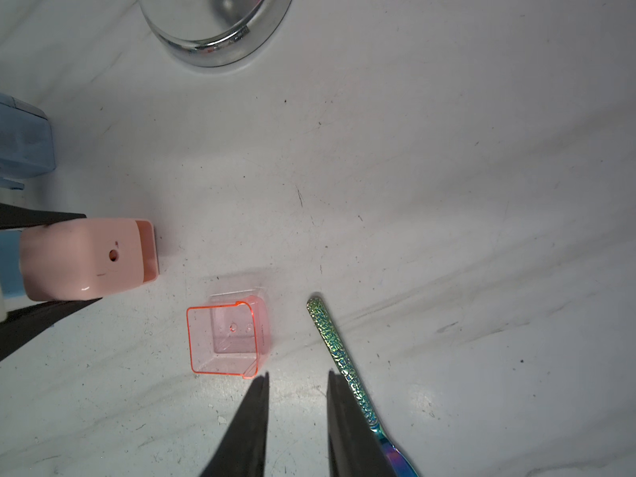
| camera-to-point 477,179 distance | 21 cm |
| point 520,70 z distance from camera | 21 cm |
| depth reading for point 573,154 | 20 cm |
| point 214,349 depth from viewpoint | 24 cm |
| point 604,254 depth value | 20 cm |
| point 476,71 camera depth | 21 cm |
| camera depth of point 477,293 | 21 cm |
